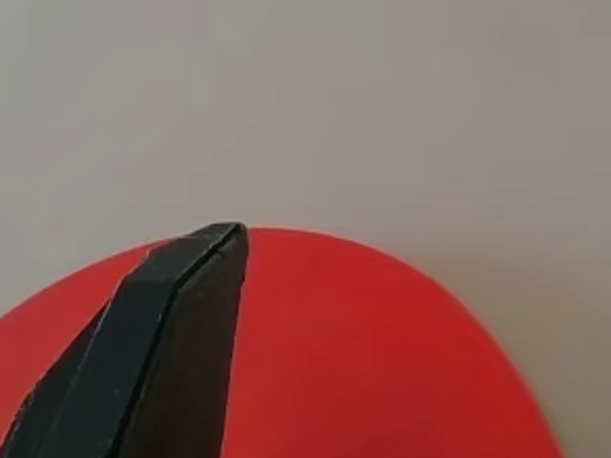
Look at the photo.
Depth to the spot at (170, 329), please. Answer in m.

About 0.096 meters.

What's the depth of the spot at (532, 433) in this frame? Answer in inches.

It's roughly 7.0 inches from the lens.

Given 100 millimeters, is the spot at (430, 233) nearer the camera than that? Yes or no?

No.

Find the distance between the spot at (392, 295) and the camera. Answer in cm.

It's 20.8 centimeters away.

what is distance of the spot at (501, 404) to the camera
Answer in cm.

Roughly 18.4 centimeters from the viewpoint.

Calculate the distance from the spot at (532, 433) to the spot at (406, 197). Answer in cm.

I get 8.8 centimeters.

